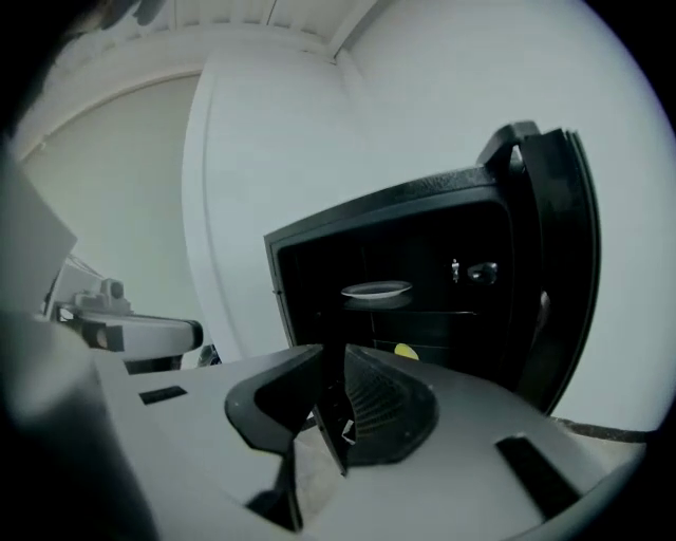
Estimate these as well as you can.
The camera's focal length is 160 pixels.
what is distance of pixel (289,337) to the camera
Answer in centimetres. 30.2 centimetres or so.
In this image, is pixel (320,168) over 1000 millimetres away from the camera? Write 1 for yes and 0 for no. 0
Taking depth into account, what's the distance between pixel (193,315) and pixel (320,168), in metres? 0.972 metres
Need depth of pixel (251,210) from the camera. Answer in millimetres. It's roughly 620 millimetres from the lens.
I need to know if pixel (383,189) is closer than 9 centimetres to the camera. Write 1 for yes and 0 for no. 0
